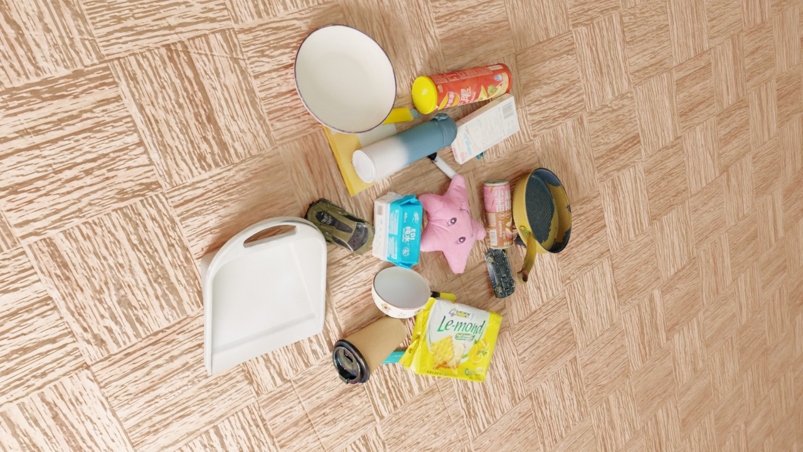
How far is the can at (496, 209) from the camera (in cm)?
126.2
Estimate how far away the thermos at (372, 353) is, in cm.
109.7
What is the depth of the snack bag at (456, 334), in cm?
121.5
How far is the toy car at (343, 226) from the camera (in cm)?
105.3
